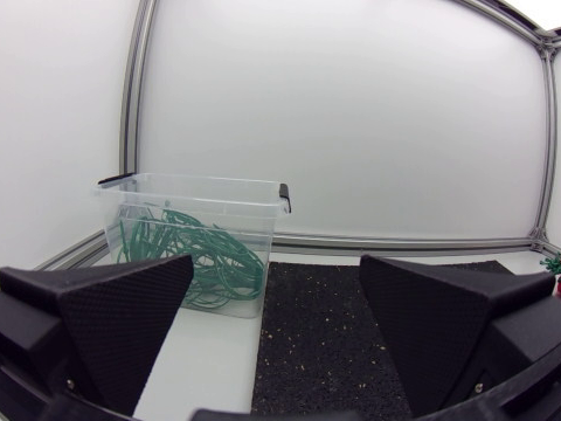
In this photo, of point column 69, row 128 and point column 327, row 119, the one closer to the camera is point column 69, row 128.
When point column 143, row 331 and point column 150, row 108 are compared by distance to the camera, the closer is point column 143, row 331.
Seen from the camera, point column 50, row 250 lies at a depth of 13.4 in.
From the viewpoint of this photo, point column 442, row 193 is 24.8 in away.
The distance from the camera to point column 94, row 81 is 15.7 in.
